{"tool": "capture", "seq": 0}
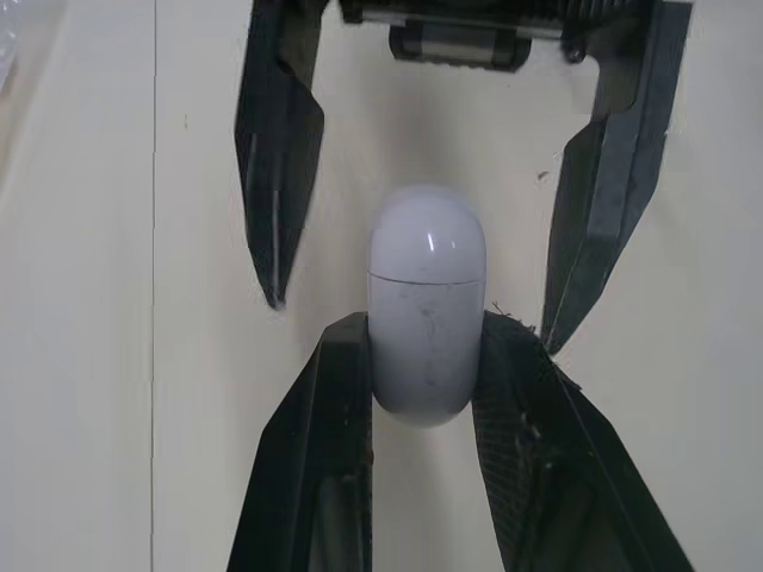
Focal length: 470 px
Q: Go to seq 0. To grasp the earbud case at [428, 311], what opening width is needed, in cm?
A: 2.0 cm
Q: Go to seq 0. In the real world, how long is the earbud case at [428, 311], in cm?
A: 4.3 cm
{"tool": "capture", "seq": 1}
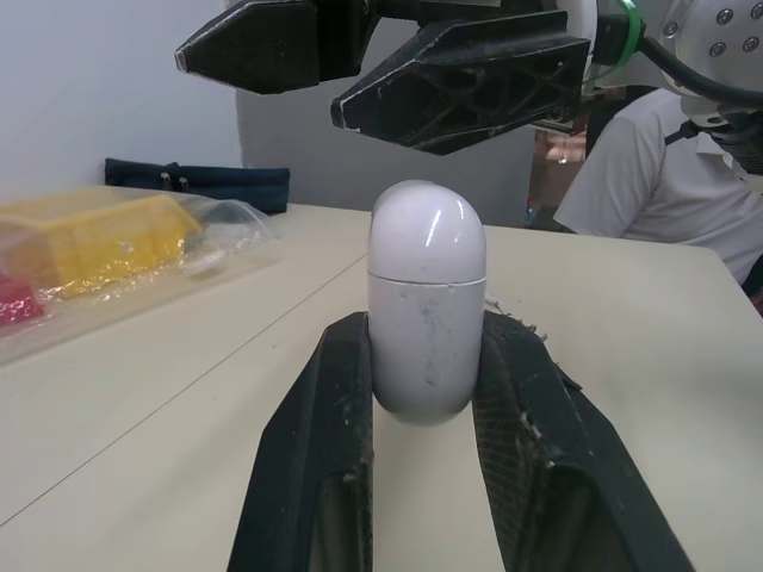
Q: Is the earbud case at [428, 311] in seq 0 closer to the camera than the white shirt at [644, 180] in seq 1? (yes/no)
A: Yes
